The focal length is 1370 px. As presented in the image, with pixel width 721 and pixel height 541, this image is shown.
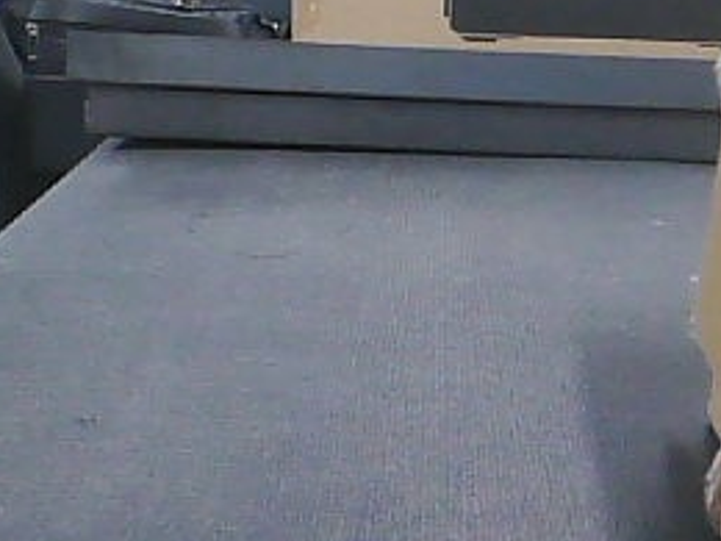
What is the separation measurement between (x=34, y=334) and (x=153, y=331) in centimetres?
5.5

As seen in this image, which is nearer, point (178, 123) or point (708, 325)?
point (708, 325)

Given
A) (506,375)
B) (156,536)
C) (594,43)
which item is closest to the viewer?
(156,536)

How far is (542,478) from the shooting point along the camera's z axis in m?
0.519

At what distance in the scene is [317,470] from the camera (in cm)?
52.1

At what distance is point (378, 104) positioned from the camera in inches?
38.94

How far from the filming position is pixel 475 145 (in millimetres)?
1000

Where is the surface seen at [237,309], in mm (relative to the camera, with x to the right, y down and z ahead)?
(-62, 19, 688)

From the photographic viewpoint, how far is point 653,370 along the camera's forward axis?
0.625 metres

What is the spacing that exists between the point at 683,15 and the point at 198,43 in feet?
1.137

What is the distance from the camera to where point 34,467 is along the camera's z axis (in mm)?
516

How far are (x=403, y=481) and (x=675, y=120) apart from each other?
21.78 inches

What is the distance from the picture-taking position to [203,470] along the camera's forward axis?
51.7cm

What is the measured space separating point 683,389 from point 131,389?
0.241 m

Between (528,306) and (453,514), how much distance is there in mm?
232

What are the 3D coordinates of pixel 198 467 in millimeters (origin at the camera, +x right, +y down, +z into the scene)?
(-62, 75, 520)

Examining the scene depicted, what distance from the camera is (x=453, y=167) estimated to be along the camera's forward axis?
3.158 ft

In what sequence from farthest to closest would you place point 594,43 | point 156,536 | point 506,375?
point 594,43
point 506,375
point 156,536

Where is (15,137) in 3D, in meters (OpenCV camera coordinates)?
(-0.341, -0.132, 1.358)

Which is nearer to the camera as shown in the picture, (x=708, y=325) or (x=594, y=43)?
(x=708, y=325)

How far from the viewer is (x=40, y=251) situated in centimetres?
77.2

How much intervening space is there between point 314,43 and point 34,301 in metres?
0.358
